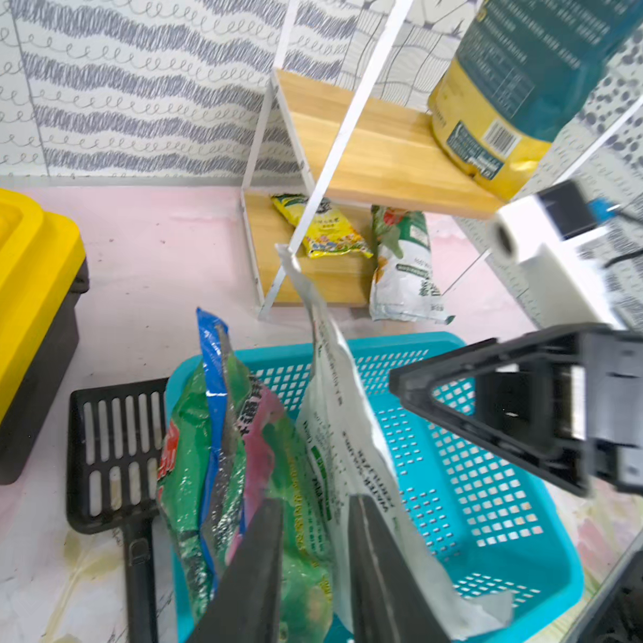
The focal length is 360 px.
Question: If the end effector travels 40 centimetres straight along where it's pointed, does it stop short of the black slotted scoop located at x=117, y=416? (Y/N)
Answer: N

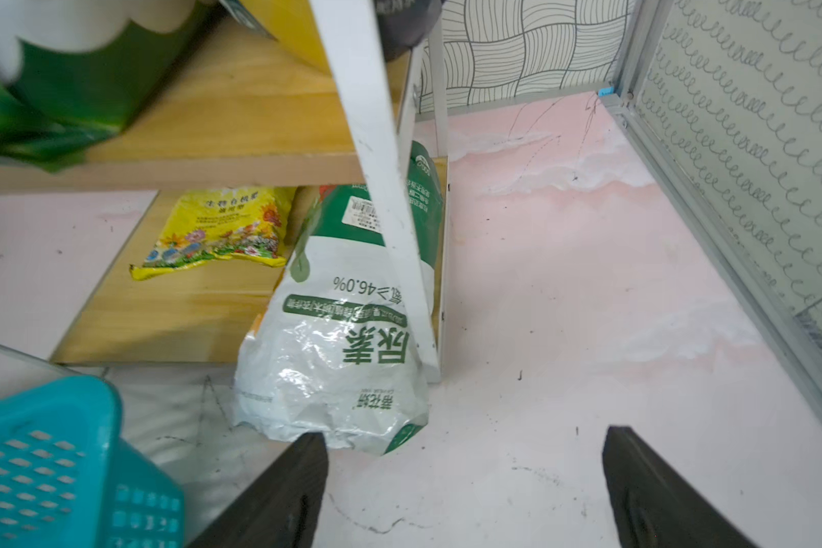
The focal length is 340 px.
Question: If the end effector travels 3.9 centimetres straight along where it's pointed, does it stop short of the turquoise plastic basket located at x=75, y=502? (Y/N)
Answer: N

